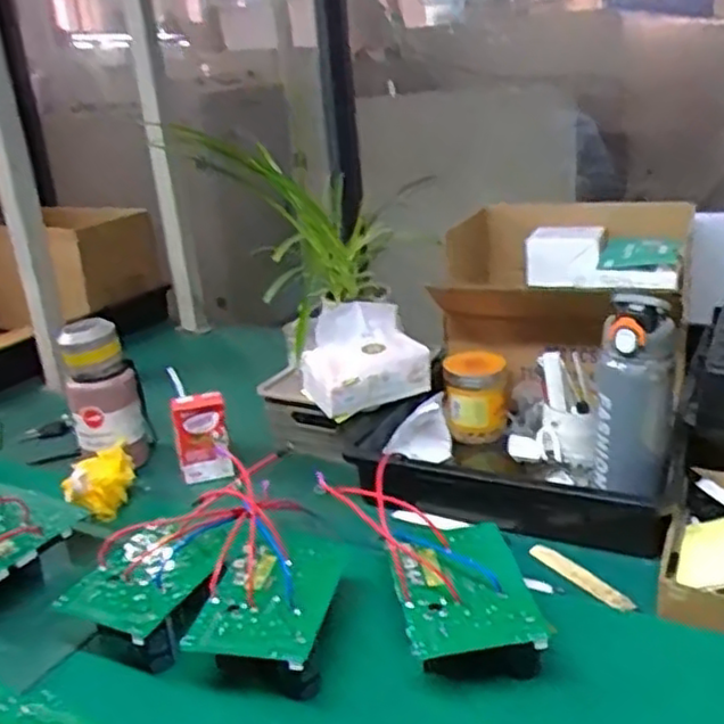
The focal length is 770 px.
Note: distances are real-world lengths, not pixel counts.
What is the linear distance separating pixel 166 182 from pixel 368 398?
0.745 metres

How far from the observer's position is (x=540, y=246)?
1.155 metres

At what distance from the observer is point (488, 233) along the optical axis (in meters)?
1.276

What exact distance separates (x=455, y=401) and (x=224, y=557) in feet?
1.370

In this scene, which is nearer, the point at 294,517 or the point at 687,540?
the point at 687,540

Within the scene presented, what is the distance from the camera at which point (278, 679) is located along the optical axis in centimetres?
65.0

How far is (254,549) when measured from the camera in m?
0.767

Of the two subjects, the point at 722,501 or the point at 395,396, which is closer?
the point at 722,501

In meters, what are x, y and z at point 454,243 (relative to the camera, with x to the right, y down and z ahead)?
(0.152, -0.194, 1.255)

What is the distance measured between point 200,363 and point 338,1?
2.263 feet

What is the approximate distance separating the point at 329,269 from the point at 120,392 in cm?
36.4

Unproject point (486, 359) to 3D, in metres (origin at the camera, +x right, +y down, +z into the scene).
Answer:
(0.173, -0.004, 1.065)

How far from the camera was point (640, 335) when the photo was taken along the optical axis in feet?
2.460

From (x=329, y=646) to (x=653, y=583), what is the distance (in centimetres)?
31.5

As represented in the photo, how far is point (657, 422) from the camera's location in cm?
82.3

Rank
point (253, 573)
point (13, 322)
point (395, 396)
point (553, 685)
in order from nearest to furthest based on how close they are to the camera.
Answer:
point (553, 685) → point (253, 573) → point (395, 396) → point (13, 322)

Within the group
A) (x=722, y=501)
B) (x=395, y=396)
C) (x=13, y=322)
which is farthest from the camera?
(x=13, y=322)

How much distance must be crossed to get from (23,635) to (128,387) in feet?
1.388

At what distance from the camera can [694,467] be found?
870mm

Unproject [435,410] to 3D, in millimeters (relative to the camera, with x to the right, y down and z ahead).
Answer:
(99, 65, 1032)

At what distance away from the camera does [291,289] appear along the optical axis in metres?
1.109

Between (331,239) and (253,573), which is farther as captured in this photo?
(331,239)

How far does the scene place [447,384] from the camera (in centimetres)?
104.2
